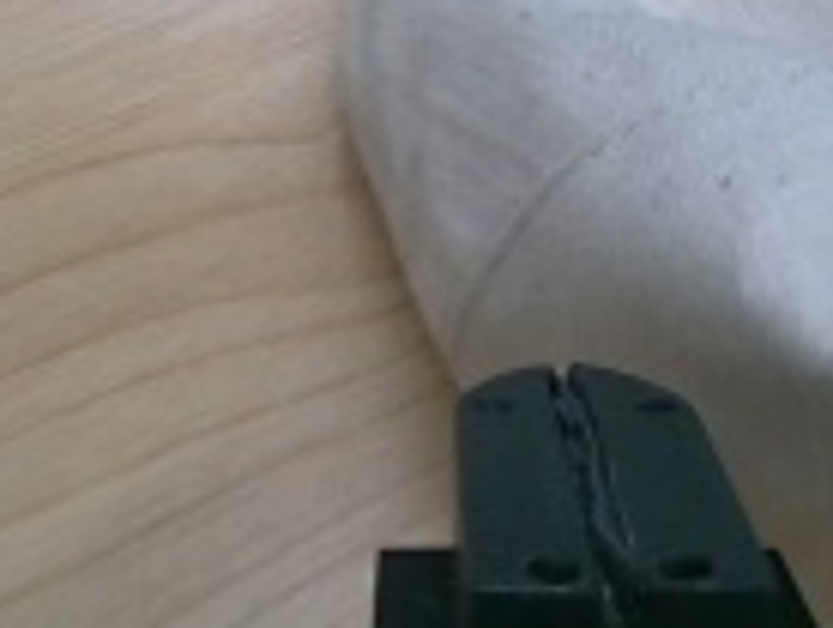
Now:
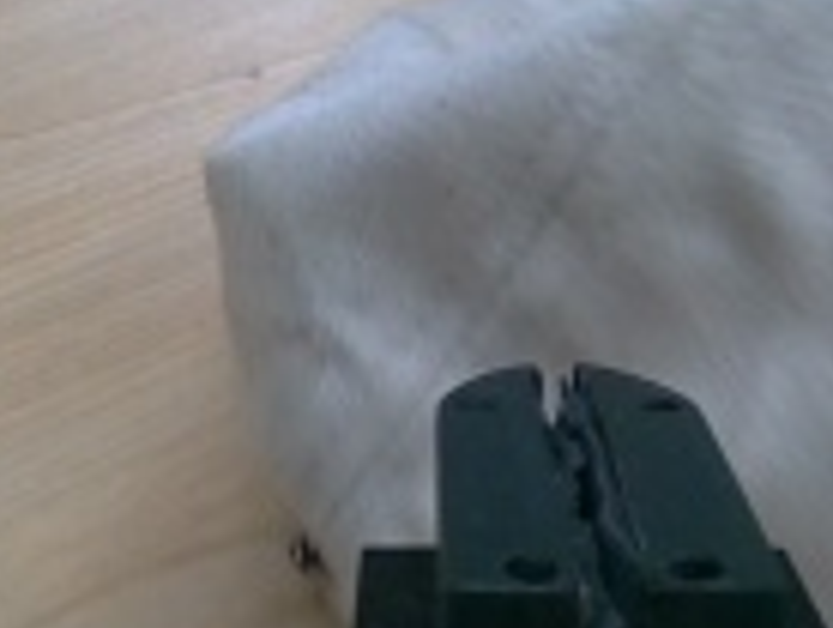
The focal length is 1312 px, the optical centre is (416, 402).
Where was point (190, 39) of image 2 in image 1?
out of view
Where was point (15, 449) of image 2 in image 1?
out of view
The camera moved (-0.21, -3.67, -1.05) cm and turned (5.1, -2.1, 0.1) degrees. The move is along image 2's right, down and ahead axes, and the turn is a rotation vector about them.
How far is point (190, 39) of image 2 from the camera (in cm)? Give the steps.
Match in image 1: out of view, so can't triangulate
Estimated depth ~ 24.9 cm
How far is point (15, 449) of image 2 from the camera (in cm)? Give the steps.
Match in image 1: out of view, so can't triangulate
Estimated depth ~ 18.9 cm
